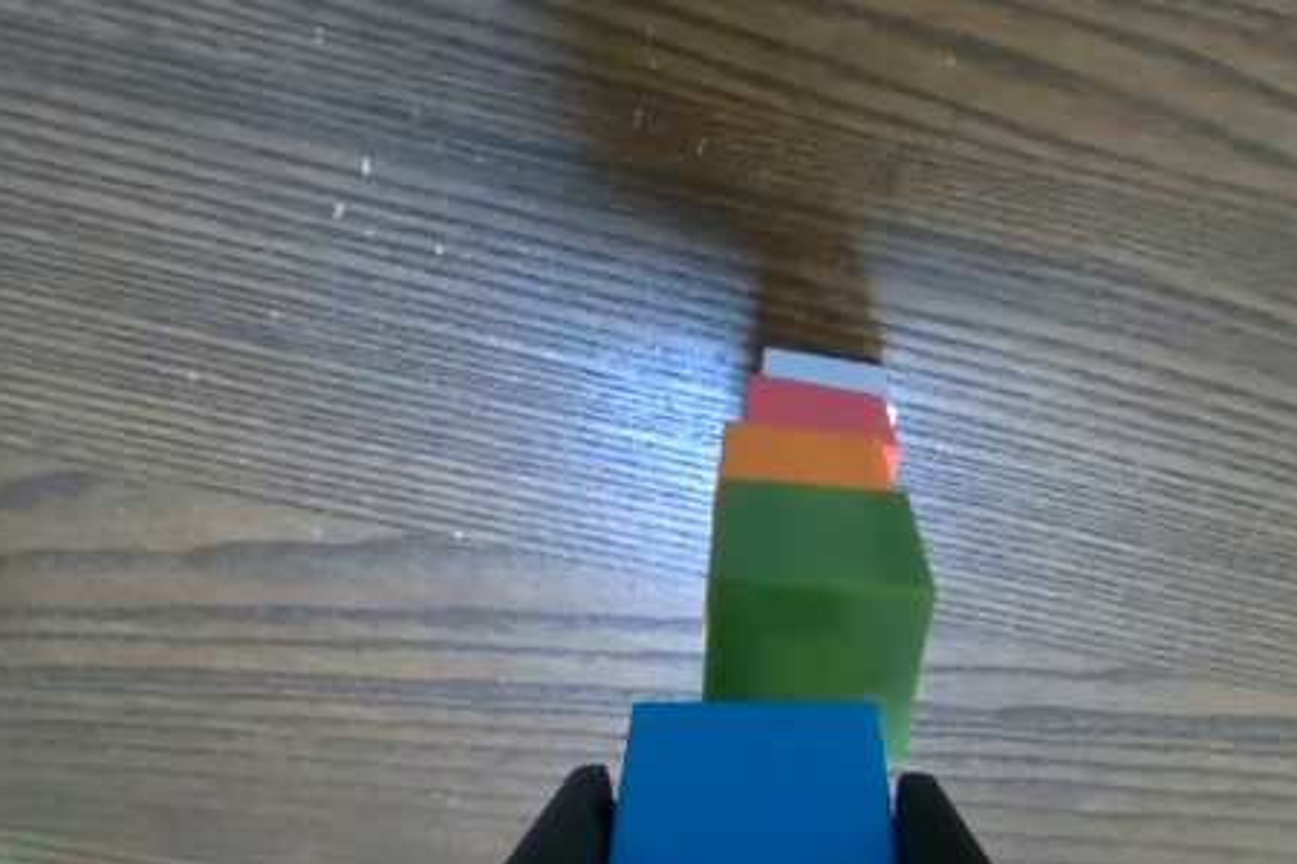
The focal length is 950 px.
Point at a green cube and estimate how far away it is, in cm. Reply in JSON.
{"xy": [818, 576], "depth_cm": 11.6}
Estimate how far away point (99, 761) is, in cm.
25.2
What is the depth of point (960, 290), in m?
0.196
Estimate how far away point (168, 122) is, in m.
0.181
